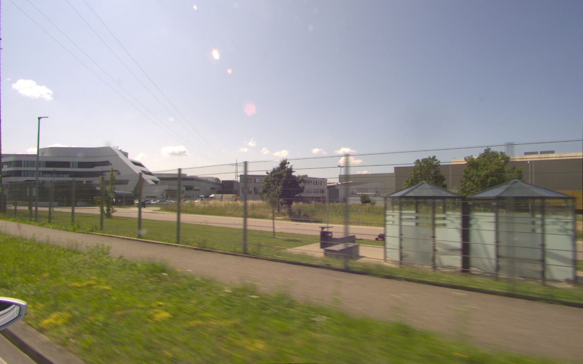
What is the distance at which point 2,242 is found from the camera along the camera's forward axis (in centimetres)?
787

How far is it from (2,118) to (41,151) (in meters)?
37.4

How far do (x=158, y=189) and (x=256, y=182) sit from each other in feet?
12.7

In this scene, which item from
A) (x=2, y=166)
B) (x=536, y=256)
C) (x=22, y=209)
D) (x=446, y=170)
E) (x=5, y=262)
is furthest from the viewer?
(x=446, y=170)

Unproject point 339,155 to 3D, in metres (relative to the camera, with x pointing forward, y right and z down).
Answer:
(5.62, 0.90, -0.58)

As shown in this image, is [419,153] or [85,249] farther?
[85,249]

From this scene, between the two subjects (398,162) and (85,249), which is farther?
(85,249)

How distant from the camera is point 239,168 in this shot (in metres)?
7.01

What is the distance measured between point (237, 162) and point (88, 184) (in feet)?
26.2

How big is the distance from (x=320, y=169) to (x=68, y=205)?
474 inches

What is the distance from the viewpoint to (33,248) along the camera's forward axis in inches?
275

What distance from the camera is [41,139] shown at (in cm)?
2295

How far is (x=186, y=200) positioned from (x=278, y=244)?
24.8ft

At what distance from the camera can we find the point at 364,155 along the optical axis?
5.46 metres

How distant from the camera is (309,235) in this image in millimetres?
19121

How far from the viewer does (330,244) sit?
13.8m

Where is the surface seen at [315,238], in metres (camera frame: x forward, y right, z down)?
(17.84, 1.39, 2.91)

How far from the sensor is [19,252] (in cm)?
658

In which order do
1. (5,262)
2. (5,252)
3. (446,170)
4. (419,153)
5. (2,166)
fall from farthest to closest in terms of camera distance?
(446,170)
(2,166)
(5,252)
(5,262)
(419,153)

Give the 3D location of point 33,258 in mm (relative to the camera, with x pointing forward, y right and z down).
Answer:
(5555, -4822, 1271)

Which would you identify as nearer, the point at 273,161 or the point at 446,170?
the point at 273,161

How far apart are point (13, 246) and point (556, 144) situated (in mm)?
11192

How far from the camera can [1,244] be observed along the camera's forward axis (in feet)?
24.9
